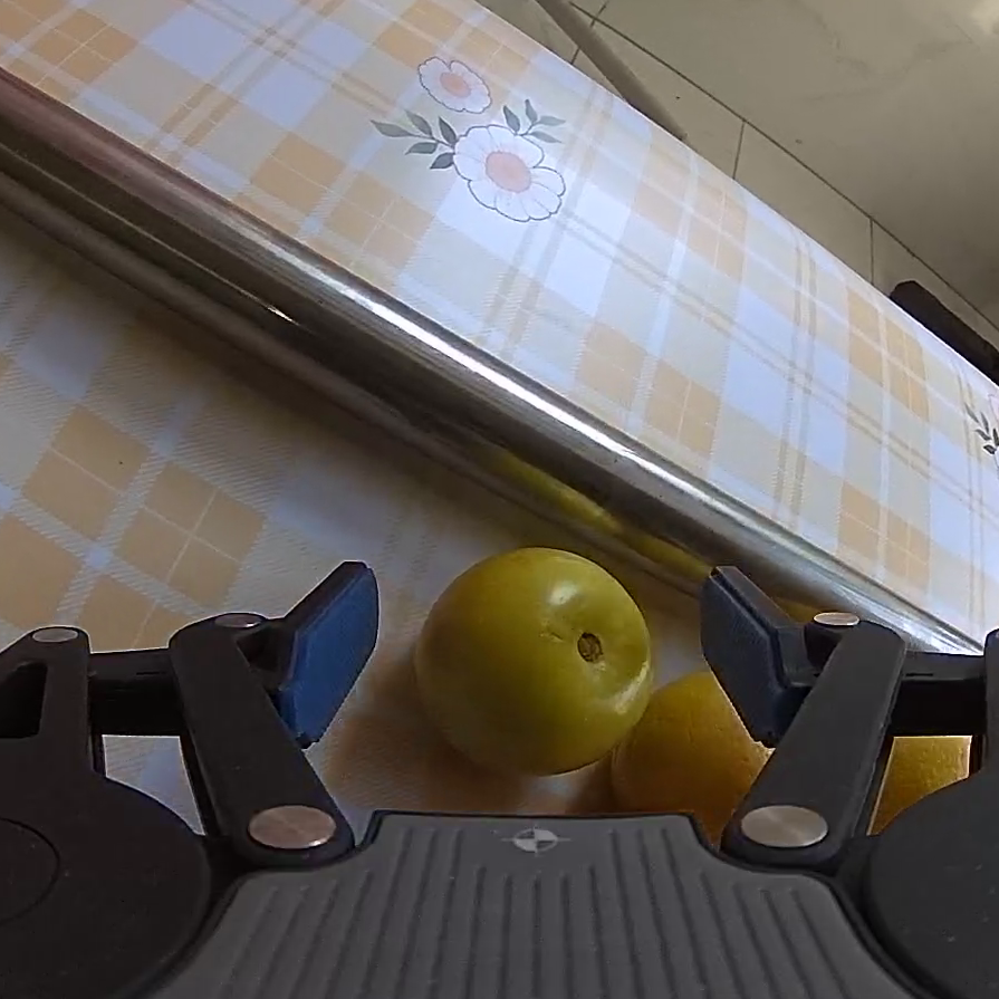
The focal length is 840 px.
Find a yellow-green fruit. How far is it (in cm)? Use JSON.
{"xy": [537, 650], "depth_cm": 14.7}
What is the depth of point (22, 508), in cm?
14.6
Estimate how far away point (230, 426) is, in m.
0.178
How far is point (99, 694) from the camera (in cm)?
8.3
